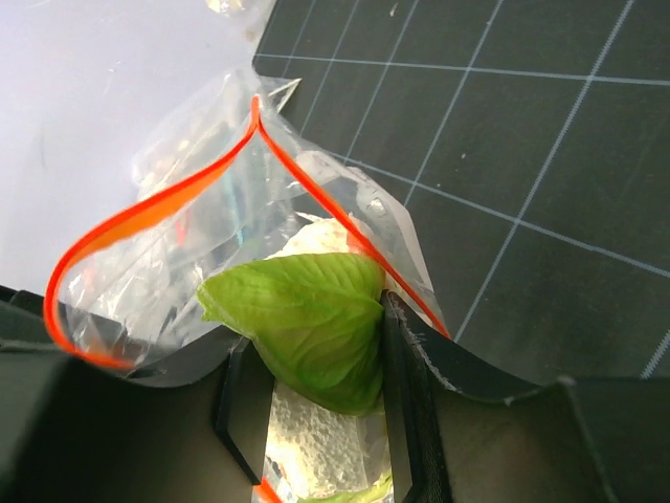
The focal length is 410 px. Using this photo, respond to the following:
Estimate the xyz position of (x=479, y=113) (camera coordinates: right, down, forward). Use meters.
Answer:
(0.118, -0.113, 0.336)

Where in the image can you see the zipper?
(147, 215)

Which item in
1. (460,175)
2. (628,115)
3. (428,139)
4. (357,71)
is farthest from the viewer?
(357,71)

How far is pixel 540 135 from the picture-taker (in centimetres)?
29.5

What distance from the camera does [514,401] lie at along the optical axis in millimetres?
43

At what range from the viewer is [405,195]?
374mm

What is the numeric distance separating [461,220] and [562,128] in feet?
0.313

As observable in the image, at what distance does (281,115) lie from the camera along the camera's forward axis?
555mm

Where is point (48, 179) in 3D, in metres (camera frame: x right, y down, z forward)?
(-0.438, -0.109, 0.617)

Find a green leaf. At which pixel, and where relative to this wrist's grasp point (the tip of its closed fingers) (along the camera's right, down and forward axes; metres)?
(306, 303), offset (-0.005, -0.004, -0.043)

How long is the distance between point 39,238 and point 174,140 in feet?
0.858

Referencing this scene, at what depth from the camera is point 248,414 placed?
8.0 centimetres

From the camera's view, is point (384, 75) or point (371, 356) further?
point (384, 75)

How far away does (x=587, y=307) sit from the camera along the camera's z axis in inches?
9.88

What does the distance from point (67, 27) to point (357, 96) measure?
431 millimetres

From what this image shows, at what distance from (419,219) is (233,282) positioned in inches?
10.83

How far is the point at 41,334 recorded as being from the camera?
14.5 cm

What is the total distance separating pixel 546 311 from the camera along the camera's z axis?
267 millimetres

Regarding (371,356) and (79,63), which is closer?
(371,356)
